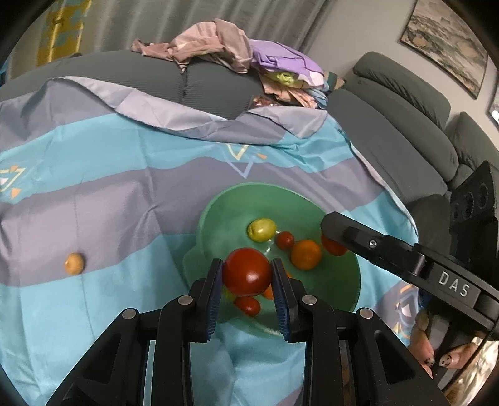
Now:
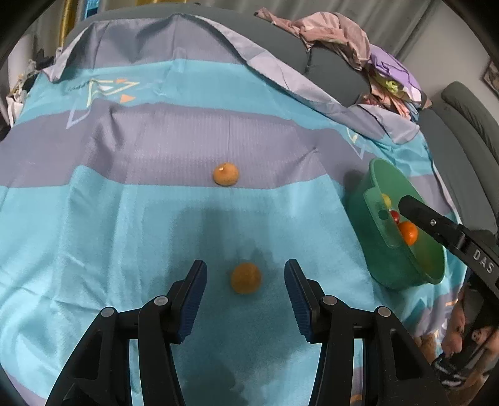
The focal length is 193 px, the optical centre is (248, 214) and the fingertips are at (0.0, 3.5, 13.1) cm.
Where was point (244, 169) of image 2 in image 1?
[92, 251]
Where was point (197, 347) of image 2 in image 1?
out of view
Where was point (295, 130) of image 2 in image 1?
[140, 185]
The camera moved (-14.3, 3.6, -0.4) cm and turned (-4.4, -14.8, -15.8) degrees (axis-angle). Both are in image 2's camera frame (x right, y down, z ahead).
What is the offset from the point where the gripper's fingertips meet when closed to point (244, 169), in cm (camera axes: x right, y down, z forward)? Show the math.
In image 1: (92, 251)
Lens distortion: too large to triangulate
Depth ~ 23.0 cm
Right of the camera = (x - centre x) * depth / focal length = (244 - 248) * 23.0 / 193 = -0.5 cm
Down from the camera = (y - centre y) * depth / focal length = (169 - 214) * 23.0 / 193 = -5.4 cm
From the fingertips = (right, down, depth) - fingertips = (-0.5, -5.4, 23.0) - (0.0, 3.5, 13.1) = (-0.5, -8.9, 9.9) cm
Would the fingertips close on that exact spot? no
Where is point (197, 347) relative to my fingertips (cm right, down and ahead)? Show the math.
In image 1: out of view, so can't triangulate
Depth ~ 11.8 cm
Right of the camera ~ -3.9 cm
Down from the camera ~ 10.2 cm
From the fingertips = (right, down, depth) - fingertips = (-3.9, 10.2, 11.8) - (0.0, 3.5, 13.1) = (-3.9, 6.7, -1.3) cm
Would the fingertips close on that exact spot? no
